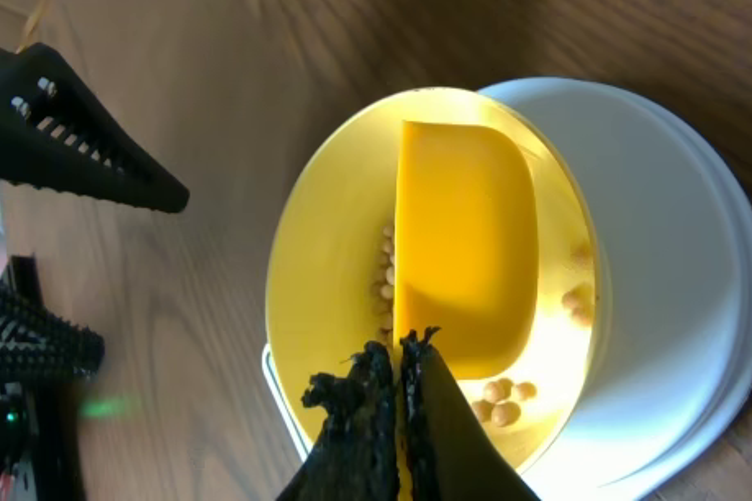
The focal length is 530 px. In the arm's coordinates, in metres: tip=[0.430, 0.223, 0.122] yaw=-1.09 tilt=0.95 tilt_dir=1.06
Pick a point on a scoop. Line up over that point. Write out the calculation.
Scoop: at (466, 239)
Going straight down, the gripper lands at: (543, 392)
Offset right in the picture ≈ 0.009 m, after correcting for the viewing angle (in raw pixels, the point is left of the landing spot)
Offset up in the picture ≈ 0.032 m
Picture right, in the arm's axes = (cos(yaw), sin(yaw)) = (cos(-1.09), sin(-1.09)) = (0.462, -0.887)
Picture up, in the arm's axes = (-sin(yaw), cos(yaw)) = (0.887, 0.462)
Move = offset right * picture right + offset up * picture up = 0.009 * (0.462, -0.887) + 0.032 * (0.887, 0.462) = (0.033, 0.007) m
New position = tip + move = (0.430, 0.223) + (0.033, 0.007) = (0.463, 0.230) m
Length of the move = sqrt(0.033^2 + 0.007^2) = 0.034 m
Lined up to begin with (within 0.02 m)? 0.034 >= 0.02, so no
